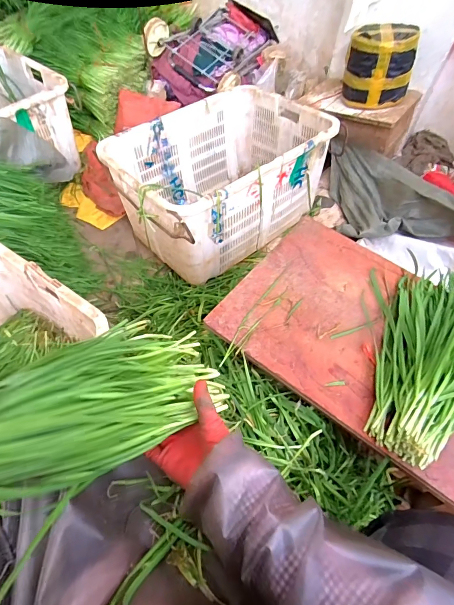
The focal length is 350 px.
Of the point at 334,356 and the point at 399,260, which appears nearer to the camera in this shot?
the point at 334,356

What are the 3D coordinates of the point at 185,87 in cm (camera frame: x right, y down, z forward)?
(-18.6, -96.7, 157.6)

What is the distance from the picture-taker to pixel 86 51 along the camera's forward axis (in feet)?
5.170

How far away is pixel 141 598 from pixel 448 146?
201.3 centimetres

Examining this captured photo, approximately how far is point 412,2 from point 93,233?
1443 millimetres

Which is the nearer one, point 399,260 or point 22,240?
point 22,240

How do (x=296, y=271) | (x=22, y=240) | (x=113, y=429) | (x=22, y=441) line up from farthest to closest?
(x=22, y=240) > (x=296, y=271) > (x=113, y=429) > (x=22, y=441)

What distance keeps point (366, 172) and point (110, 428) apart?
56.22 inches

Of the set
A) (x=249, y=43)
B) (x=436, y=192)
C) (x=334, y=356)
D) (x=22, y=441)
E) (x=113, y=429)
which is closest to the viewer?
(x=22, y=441)

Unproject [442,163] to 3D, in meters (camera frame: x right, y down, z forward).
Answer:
(1.025, -0.659, 1.670)

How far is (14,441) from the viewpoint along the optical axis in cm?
28.2

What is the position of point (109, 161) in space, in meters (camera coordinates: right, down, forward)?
(-0.342, -0.409, 1.020)

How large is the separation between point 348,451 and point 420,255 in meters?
0.778

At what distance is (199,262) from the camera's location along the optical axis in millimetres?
1070

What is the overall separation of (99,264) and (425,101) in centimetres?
162.8

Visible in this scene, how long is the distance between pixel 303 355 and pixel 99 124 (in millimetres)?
1552

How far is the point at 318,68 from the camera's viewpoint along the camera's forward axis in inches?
71.90

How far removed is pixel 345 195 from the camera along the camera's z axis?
4.624 feet

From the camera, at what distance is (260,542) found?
34.0cm

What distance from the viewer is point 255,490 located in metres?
0.376

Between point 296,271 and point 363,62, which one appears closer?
point 296,271

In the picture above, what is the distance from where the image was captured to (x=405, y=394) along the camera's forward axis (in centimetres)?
54.7

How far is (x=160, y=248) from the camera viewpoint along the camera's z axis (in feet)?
3.789
